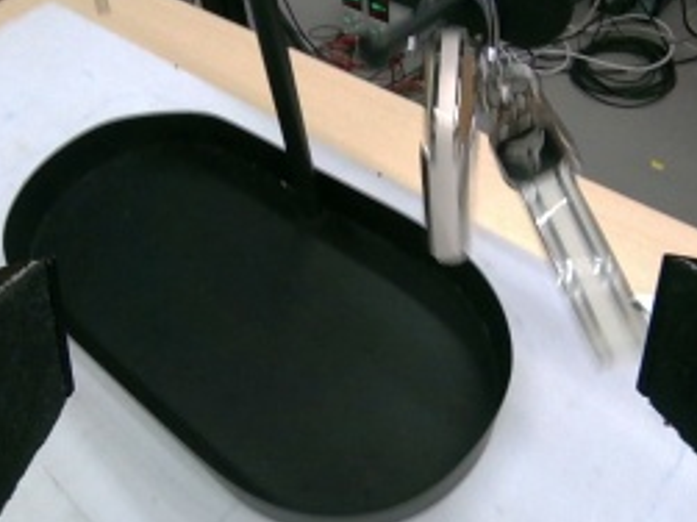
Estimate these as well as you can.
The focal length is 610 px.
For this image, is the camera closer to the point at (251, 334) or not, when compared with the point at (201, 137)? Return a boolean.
true

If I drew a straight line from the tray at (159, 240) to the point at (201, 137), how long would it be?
around 78 millimetres

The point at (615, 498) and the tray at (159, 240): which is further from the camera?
the tray at (159, 240)

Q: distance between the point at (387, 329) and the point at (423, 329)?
around 17 millimetres

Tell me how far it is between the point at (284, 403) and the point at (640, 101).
around 1307 millimetres

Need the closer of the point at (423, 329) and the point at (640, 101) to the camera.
the point at (423, 329)

